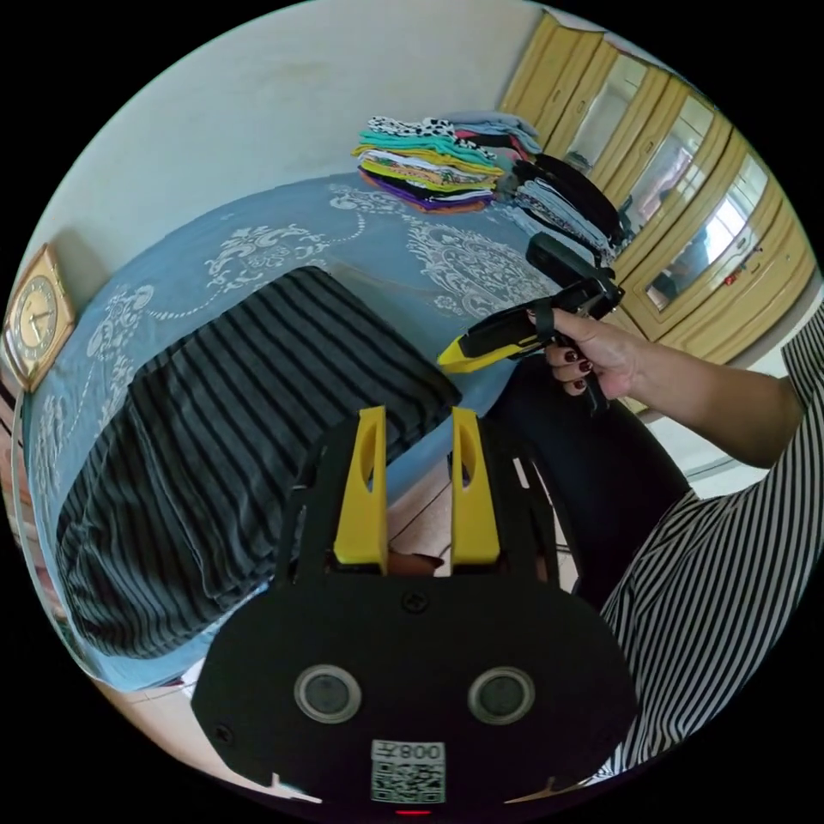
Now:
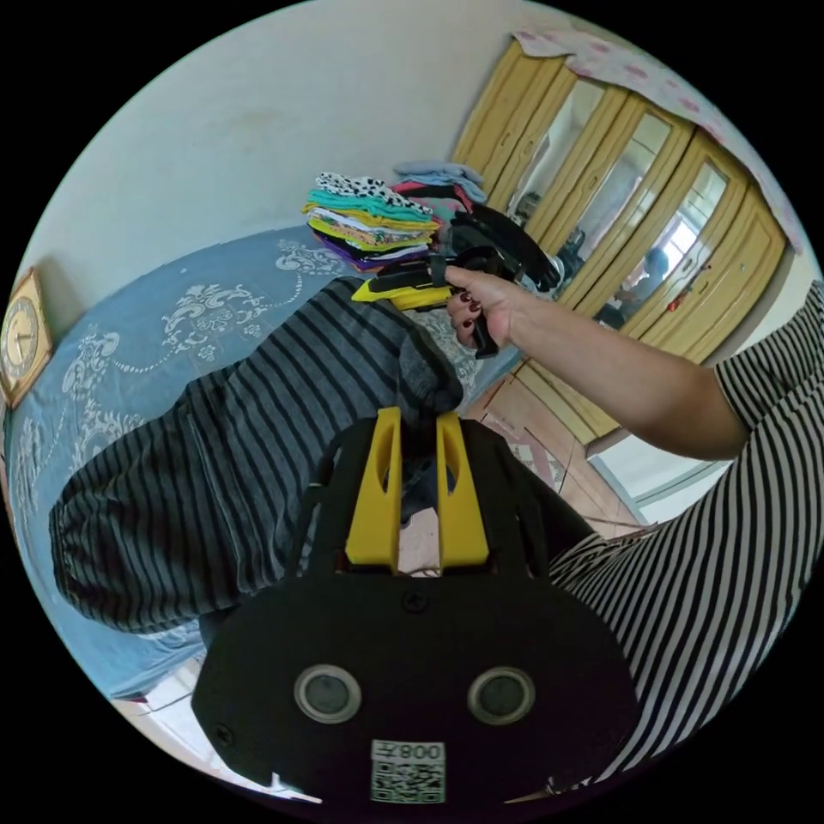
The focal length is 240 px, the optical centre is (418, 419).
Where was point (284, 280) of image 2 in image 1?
[343, 218]
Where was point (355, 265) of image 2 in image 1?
[418, 205]
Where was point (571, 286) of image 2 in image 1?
[627, 251]
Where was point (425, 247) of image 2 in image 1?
[489, 192]
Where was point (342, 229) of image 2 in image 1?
[403, 169]
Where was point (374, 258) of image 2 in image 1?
[440, 199]
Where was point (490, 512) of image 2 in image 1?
on the gripper
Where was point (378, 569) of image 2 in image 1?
on the gripper
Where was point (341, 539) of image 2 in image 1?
on the gripper
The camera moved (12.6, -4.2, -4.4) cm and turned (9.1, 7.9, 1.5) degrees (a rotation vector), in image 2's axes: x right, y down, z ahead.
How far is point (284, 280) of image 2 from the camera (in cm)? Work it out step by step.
Same point in image 1: (343, 218)
Lens distortion: too large to triangulate
Depth by eye ≈ 65.7 cm
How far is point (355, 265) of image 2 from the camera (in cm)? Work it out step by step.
Same point in image 1: (418, 205)
Lens distortion: too large to triangulate
Depth by eye ≈ 80.5 cm
